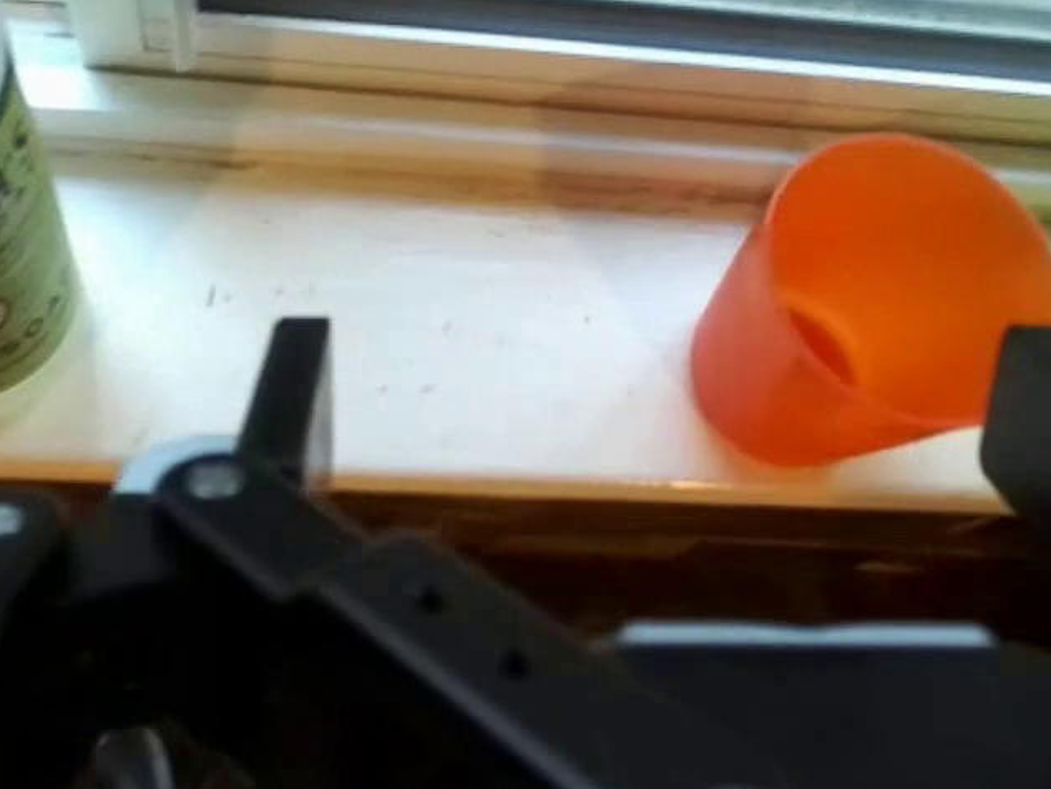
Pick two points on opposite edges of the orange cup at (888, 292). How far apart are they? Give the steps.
Actual size ≈ 10.3 cm
Edge pixels: (753, 460), (987, 170)
Size in pixels = √((987 - 753)² + (460 - 170)²) = 373 px
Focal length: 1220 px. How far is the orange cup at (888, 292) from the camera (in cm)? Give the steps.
Distance = focal length · actual size / size in pixels = 1220 · 10.3 / 373 = 33.7 cm
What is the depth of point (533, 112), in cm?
37.9
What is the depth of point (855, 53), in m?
0.38
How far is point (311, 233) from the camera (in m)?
0.37
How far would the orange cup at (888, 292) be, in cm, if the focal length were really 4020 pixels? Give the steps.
Distance = focal length · actual size / size in pixels = 4020 · 10.3 / 373 = 111.0 cm
